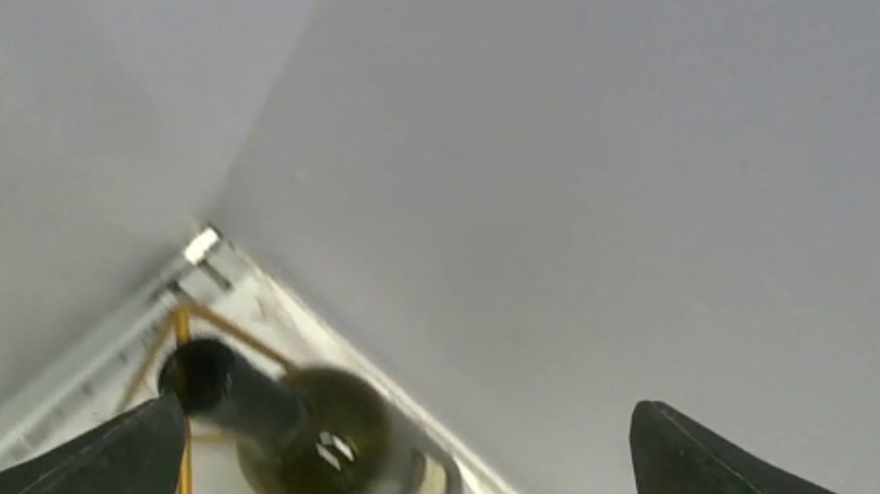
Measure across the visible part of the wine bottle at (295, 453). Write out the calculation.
Physical size ≈ 6.8 cm
Opposite edges: (260, 493), (362, 381)
Apparent size = √((362 - 260)² + (493 - 381)²) = 151 px
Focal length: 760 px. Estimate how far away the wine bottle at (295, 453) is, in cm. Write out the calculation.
Depth = focal length · physical size / apparent size = 760 · 6.8 / 151 = 34.2 cm
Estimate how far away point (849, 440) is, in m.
0.416
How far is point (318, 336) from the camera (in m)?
0.565
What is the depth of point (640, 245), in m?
0.403
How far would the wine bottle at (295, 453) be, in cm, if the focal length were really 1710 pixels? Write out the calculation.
Depth = focal length · physical size / apparent size = 1710 · 6.8 / 151 = 77.0 cm
